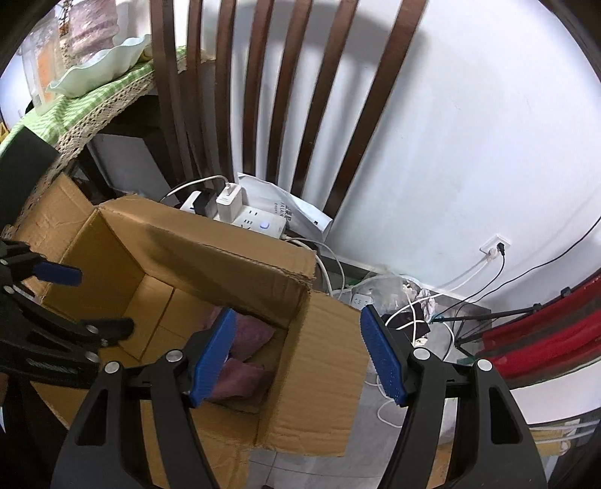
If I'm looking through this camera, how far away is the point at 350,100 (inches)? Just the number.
14.5
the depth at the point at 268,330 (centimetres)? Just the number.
32.9
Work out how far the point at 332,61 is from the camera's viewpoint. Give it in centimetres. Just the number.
21.6
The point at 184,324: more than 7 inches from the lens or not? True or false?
true
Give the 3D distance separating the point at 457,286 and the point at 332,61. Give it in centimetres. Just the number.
86.5
